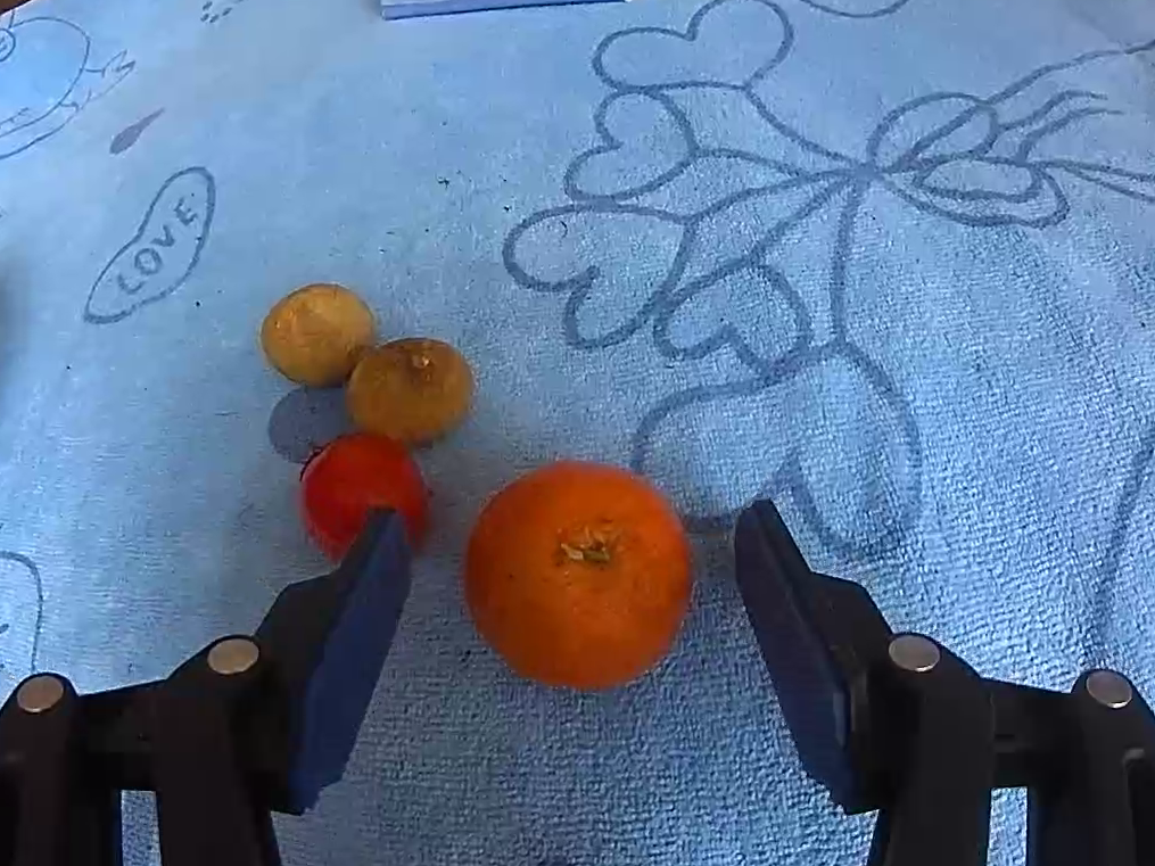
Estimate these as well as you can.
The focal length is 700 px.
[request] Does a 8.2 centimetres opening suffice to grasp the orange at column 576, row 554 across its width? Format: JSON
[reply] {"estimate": true}
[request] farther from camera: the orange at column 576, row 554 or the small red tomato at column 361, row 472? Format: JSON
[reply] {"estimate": "small red tomato"}
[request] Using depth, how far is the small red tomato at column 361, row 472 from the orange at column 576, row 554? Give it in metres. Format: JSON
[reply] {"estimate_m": 0.055}
